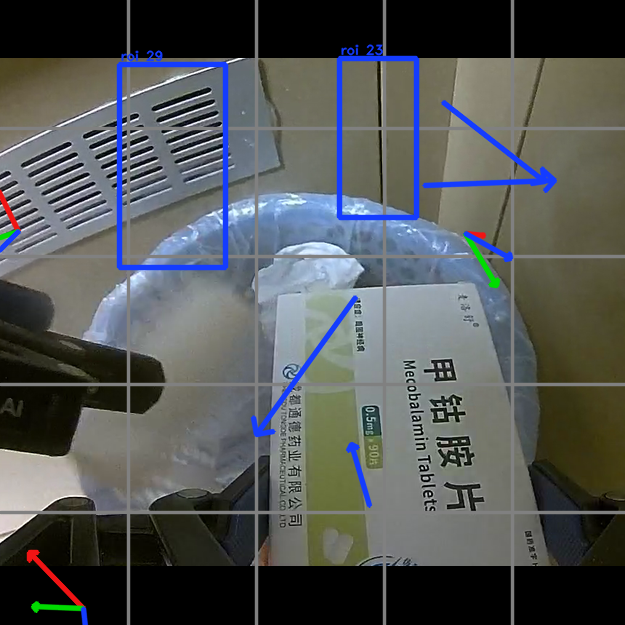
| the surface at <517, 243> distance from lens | 263 mm |
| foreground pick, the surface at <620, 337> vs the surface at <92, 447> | the surface at <620, 337> |
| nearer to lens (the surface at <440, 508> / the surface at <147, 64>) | the surface at <440, 508> |
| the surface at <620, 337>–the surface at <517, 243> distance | 90 mm |
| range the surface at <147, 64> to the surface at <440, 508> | 216 mm |
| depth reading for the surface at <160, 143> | 262 mm |
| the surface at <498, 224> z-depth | 281 mm |
